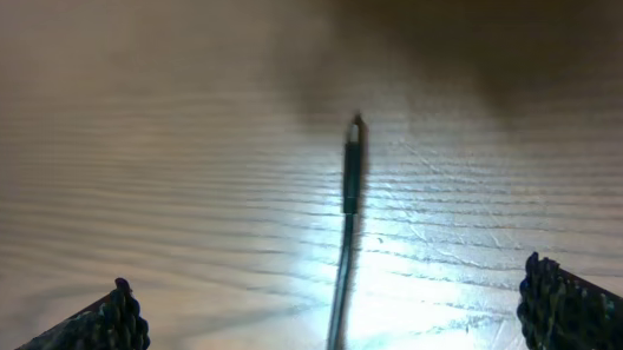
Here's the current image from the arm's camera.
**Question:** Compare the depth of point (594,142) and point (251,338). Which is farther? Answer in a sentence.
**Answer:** The more distant is point (251,338).

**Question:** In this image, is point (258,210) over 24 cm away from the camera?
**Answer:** No

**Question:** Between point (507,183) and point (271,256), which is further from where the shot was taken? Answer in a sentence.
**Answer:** Point (271,256) is the more distant one.

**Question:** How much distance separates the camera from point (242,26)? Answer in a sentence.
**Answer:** It's about 16.4 cm away.

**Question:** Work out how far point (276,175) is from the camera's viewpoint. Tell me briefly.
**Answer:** Roughly 17.6 cm from the viewpoint.

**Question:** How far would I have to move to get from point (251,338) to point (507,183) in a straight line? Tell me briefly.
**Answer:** About 14.7 cm, straight-line.

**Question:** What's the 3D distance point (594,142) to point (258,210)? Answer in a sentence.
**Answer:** My estimate is 13.9 cm.

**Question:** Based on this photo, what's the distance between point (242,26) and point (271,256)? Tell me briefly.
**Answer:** roughly 10.7 cm

